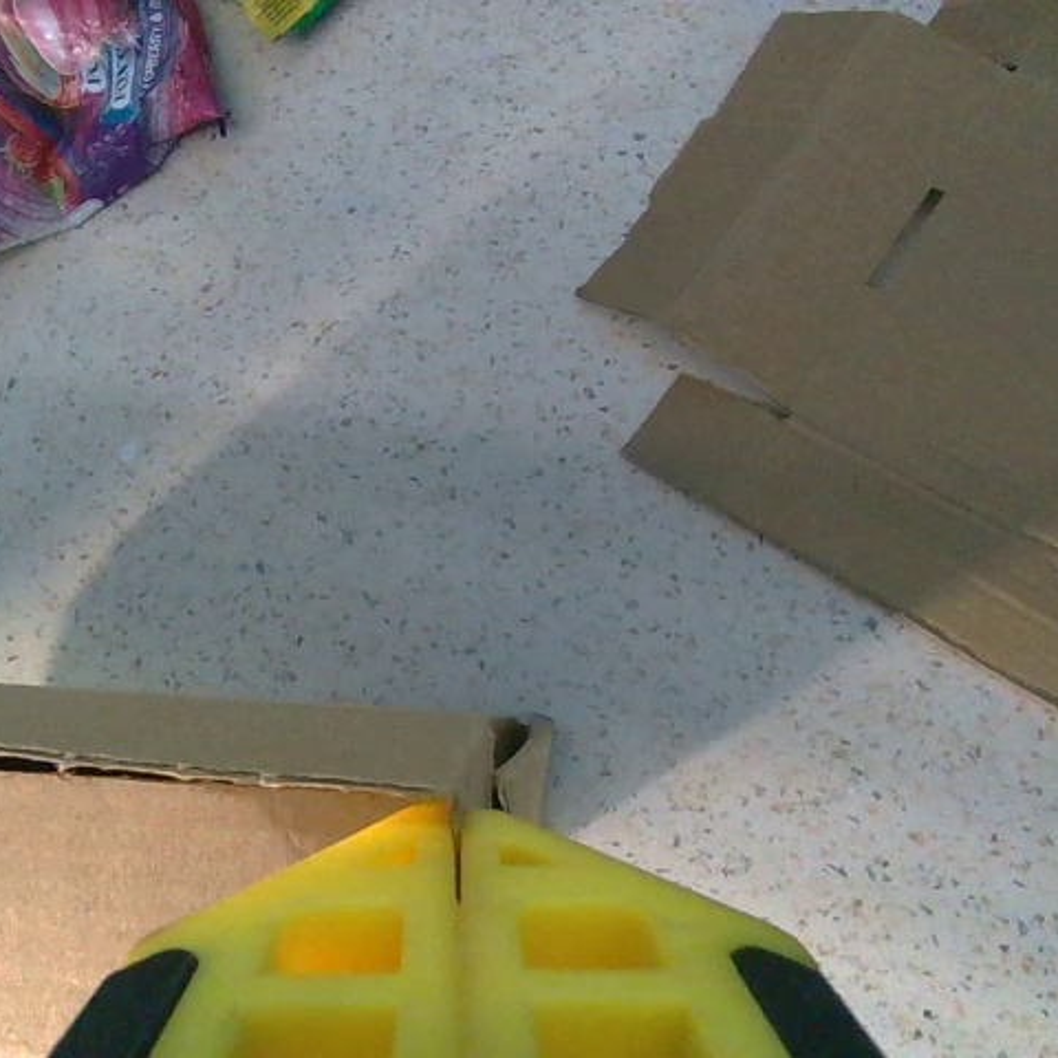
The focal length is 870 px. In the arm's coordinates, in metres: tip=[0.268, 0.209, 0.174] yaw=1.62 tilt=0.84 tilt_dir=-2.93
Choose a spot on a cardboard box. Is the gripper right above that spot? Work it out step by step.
Cardboard box: pixel (898, 232)
Where the gripper would land: (565, 862)
Offset right in the image ≈ 0.116 m
Offset up in the image ≈ 0.185 m
Image right, in the arm's axes = (cos(yaw), sin(yaw)) = (cos(1.62), sin(1.62)) = (-0.049, 0.999)
Image up, in the arm's axes = (-sin(yaw), cos(yaw)) = (-0.999, -0.049)
Move = offset right × image right + offset up × image up = 0.116 × (-0.049, 0.999) + 0.185 × (-0.999, -0.049) = (-0.190, 0.107) m
Goal = tip + move = (0.268, 0.209) + (-0.190, 0.107) = (0.078, 0.316) m
Length of the move = √((-0.190)² + 0.107²) = 0.218 m
Lined up (within 0.02 m)? 0.218 ≥ 0.02, so no
